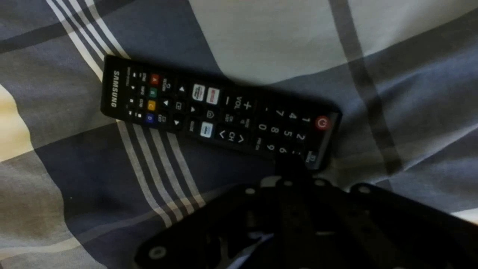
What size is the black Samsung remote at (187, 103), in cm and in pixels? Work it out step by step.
True size ~ 16.1 cm
Edges: (103, 82), (330, 140)
Size in the image = sqrt((330 - 103)**2 + (140 - 82)**2) = 234 px
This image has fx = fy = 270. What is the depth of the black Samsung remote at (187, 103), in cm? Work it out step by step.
Depth = focal length * true size / size in the image = 270 * 16.1 / 234 = 18.6 cm
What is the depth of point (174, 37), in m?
0.17
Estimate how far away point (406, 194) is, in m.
0.18
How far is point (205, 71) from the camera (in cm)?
18.1
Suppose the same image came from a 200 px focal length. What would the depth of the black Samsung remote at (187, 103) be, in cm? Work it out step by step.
Depth = focal length * true size / size in the image = 200 * 16.1 / 234 = 13.8 cm
